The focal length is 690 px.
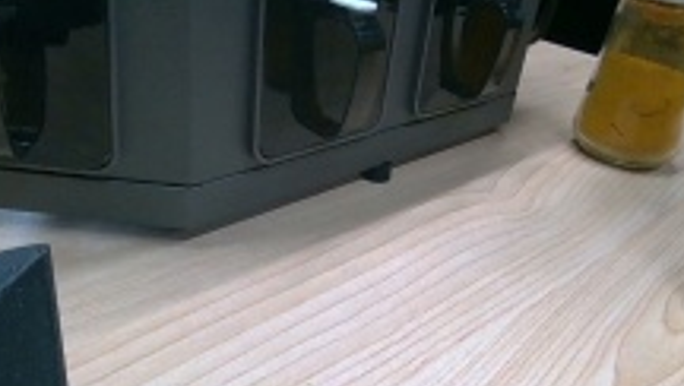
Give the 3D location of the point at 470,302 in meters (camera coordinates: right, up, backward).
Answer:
(0.052, -0.044, -0.279)

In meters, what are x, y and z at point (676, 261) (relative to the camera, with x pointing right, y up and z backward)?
(0.162, -0.033, -0.339)

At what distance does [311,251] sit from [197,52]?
9.6 centimetres

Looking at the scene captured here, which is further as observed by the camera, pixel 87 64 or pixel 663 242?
pixel 663 242

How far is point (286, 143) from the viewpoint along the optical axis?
331 mm

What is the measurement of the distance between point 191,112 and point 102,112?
3.8cm

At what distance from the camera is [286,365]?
0.227 metres

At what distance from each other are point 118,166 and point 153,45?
0.057m

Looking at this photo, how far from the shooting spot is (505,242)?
333mm

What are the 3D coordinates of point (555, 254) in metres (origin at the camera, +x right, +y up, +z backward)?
(0.101, -0.029, -0.328)

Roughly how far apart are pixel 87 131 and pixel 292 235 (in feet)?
0.327

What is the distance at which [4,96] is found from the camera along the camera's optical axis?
0.261 meters

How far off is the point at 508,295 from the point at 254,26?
15.5cm

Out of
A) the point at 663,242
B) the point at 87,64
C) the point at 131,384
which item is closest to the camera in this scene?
the point at 131,384

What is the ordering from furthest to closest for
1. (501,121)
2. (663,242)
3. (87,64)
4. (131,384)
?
(501,121)
(663,242)
(87,64)
(131,384)

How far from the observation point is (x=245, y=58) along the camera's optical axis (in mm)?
295

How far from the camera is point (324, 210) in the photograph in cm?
34.1

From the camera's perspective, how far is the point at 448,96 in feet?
1.338

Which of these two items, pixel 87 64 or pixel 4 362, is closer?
pixel 4 362

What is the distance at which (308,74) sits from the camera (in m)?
0.317

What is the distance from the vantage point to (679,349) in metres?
0.269

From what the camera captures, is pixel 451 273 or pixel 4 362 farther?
pixel 451 273

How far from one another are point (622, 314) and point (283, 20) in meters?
0.190
